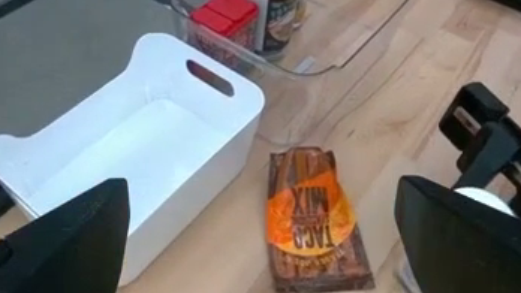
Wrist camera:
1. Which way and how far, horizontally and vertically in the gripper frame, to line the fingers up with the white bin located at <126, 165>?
It's 10.3 cm left and 14.0 cm down.
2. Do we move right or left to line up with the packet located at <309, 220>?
Should be right.
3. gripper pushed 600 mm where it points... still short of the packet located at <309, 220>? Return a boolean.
False
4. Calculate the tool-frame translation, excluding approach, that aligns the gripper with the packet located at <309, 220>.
Go 6.0 cm right and 17.0 cm down.
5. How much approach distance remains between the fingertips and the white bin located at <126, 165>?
About 30.8 cm.
